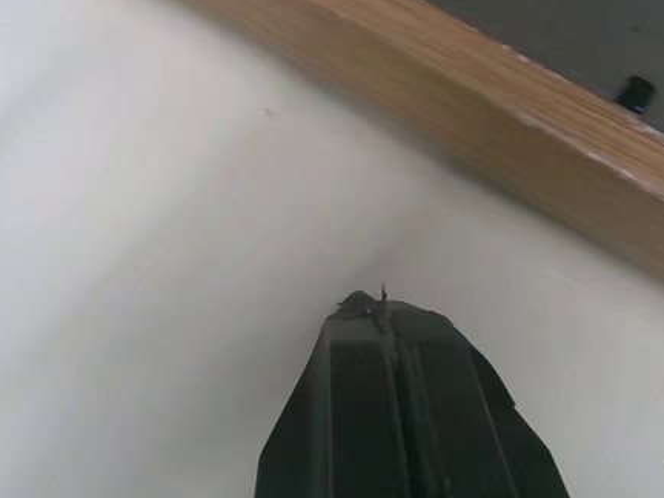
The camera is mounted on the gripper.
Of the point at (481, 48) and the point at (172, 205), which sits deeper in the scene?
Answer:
the point at (172, 205)
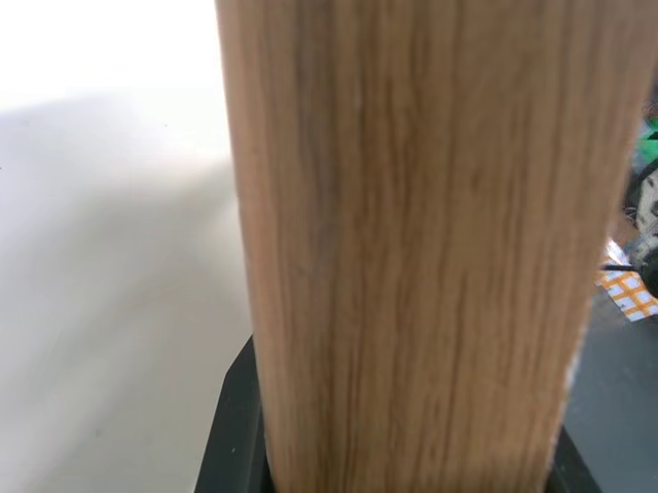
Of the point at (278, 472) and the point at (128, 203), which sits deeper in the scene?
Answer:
the point at (128, 203)
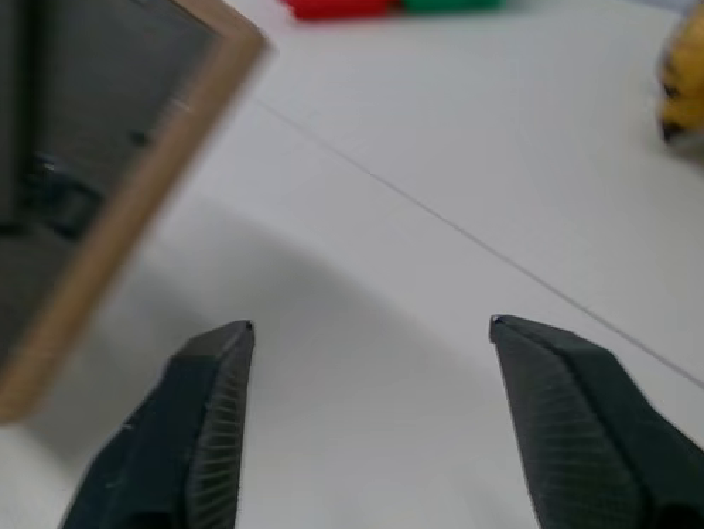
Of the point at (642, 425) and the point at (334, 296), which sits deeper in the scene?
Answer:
the point at (334, 296)
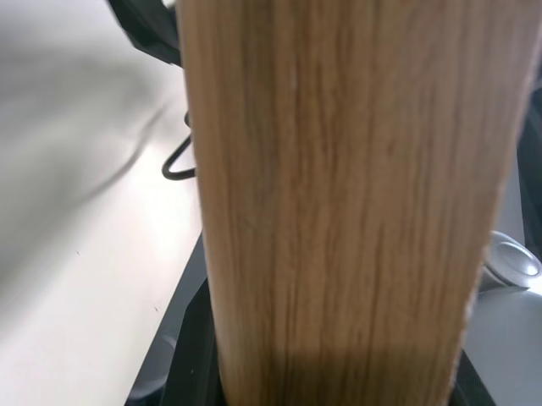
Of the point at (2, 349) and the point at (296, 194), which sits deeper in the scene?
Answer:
the point at (2, 349)
